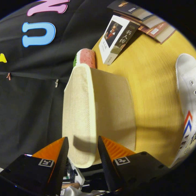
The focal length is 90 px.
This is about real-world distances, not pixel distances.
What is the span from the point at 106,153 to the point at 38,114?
1.027 metres

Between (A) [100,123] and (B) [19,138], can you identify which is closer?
(A) [100,123]

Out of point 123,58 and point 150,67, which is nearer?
point 150,67

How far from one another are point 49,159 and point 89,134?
9.0 cm

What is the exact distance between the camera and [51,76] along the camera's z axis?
99.7cm

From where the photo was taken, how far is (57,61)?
81.2cm

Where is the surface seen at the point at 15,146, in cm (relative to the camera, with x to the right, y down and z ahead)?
(-98.0, 68.9, 56.5)

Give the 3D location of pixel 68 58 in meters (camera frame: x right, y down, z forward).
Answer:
(-0.285, -0.473, 0.791)

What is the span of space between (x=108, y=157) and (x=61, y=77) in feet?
3.761

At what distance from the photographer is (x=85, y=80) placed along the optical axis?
18.7 cm

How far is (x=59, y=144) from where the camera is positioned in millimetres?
105

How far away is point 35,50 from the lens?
600 mm

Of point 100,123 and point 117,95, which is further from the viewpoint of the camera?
point 117,95

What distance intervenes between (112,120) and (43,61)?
3.274ft

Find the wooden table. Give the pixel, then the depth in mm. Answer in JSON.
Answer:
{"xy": [151, 81], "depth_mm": 207}

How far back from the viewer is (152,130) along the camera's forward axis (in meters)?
0.179

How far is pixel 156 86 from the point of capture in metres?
0.194

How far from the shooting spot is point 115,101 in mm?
210

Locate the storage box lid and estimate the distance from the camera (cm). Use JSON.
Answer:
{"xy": [97, 108], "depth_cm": 16.7}
